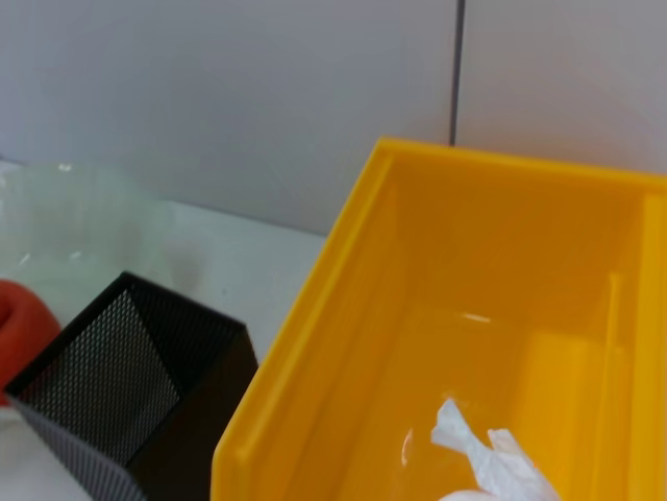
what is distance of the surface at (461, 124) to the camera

Roughly 35.5cm

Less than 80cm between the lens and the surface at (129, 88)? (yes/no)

Yes

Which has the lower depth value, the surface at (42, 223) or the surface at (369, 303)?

The surface at (369, 303)

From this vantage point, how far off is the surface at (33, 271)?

Roughly 44.3cm

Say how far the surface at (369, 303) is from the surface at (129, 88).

Roughly 22.3cm

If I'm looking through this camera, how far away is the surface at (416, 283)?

Roughly 39.2cm

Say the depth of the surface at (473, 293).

Roughly 38.2cm

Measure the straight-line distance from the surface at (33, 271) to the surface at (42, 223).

Roughly 3.4cm

